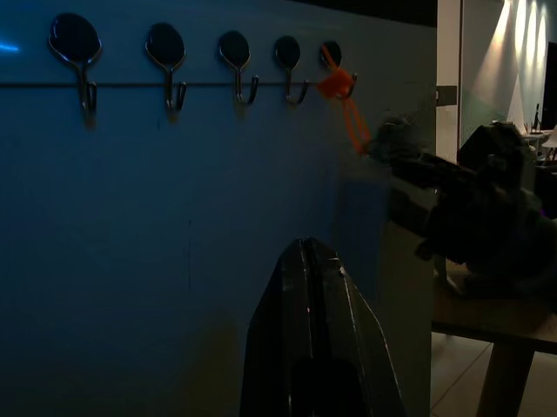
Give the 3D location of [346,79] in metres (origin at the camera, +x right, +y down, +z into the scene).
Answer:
(0.047, -0.090, 0.240)

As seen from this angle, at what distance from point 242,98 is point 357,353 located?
157mm

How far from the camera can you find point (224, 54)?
179 mm

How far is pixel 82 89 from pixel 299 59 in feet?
0.43

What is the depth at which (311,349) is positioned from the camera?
0.07m

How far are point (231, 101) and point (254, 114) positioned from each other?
1.8cm

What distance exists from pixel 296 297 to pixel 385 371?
0.94 inches

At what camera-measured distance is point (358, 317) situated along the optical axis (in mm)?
73

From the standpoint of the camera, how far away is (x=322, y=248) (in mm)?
96

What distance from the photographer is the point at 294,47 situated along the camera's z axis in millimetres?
211

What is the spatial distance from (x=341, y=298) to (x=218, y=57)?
0.486 ft

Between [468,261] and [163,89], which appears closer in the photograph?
[163,89]

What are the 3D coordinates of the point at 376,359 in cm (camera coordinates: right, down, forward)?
(1.9, 2.9, 6.7)

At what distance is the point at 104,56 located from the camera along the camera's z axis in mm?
141

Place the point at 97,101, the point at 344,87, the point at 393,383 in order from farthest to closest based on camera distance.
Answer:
1. the point at 344,87
2. the point at 97,101
3. the point at 393,383

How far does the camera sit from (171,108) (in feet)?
0.54

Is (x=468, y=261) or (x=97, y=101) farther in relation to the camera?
(x=468, y=261)

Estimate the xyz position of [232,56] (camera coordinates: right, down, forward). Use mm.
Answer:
(-24, -81, 183)

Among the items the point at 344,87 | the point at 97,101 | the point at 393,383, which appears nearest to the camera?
the point at 393,383

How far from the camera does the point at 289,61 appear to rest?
209mm

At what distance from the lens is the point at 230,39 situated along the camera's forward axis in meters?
0.18

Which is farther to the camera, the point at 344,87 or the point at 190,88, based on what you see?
the point at 344,87

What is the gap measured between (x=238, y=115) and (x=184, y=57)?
40 mm
